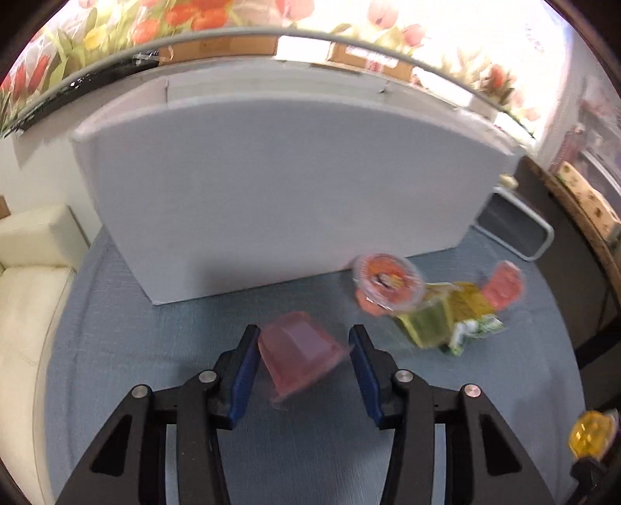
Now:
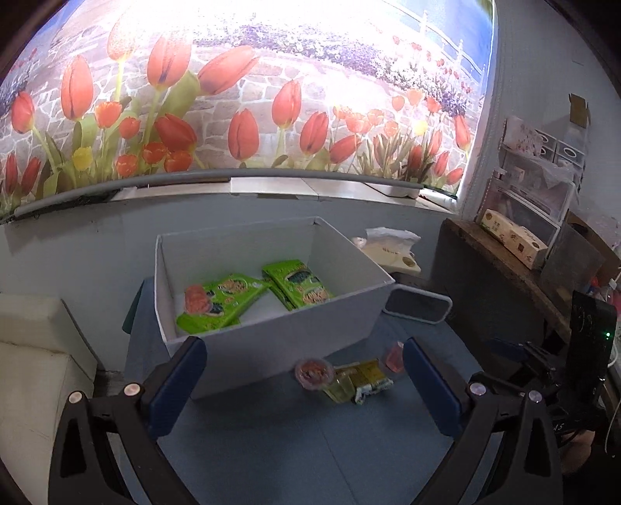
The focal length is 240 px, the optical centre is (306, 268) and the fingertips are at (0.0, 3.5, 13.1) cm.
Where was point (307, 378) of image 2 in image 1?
[378, 286]
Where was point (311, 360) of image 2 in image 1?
[384, 255]
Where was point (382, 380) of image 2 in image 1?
[489, 317]
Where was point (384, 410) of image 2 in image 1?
[492, 369]
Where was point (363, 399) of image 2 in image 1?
[462, 346]
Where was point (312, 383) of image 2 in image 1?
[388, 299]
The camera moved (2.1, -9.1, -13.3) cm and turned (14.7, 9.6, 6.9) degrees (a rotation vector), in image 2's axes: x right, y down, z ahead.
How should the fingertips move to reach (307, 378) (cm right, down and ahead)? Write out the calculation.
Match in image 1: (378, 286)
Lens distortion: too large to triangulate
Estimated depth ≈ 26.9 cm
Right of the camera ≈ 0.1 cm
Down from the camera ≈ 13.3 cm
From the fingertips = (right, down, depth) - fingertips = (0.1, 13.3, 26.9) - (0.0, 3.5, 13.1) = (0.1, 9.8, 13.8) cm
Between the fingers? no
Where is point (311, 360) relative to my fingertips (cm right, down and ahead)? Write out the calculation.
Match in image 1: (384, 255)
Lens distortion: too large to triangulate
Estimated depth ≈ 29.2 cm
Right of the camera ≈ 0.7 cm
Down from the camera ≈ 11.8 cm
From the fingertips = (right, down, depth) - fingertips = (0.7, 11.8, 29.2) - (0.0, 3.5, 13.1) = (0.7, 8.3, 16.1) cm
Between the fingers? no
